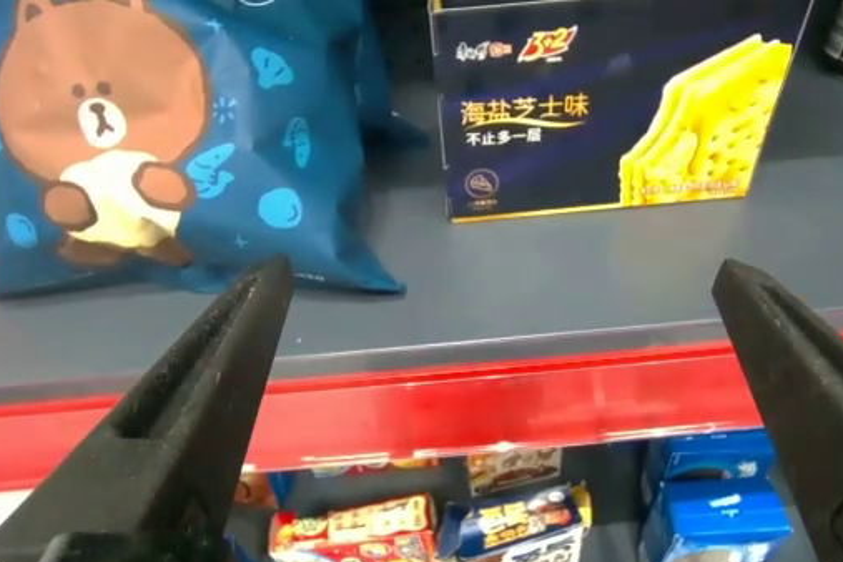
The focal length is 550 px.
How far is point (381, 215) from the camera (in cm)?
30.8
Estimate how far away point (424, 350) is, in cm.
23.7
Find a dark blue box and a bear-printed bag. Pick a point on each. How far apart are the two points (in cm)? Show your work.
Dark blue box: at (619, 108), depth ≈ 25.9 cm
Bear-printed bag: at (147, 142), depth ≈ 22.0 cm
Offset across the image ≈ 20.4 cm
Depth offset = 25.9 - 22.0 = 3.9 cm
Total distance = √(offset across the image² + depth offset²) = √(20.4² + 3.9²) = 20.8 cm
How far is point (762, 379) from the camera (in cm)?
10.5
